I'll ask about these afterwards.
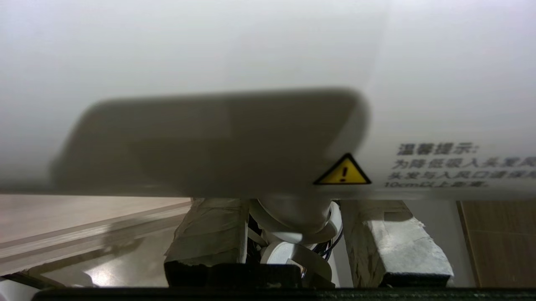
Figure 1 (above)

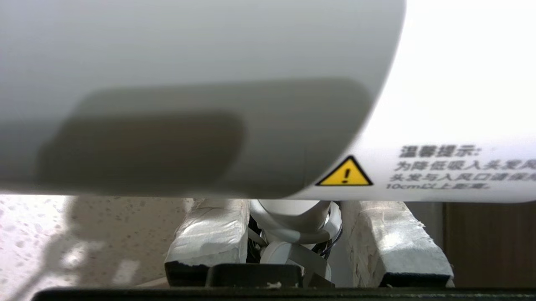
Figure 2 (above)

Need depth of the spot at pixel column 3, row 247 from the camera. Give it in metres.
0.195 m
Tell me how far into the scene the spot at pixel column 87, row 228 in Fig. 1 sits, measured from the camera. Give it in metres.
0.587 m
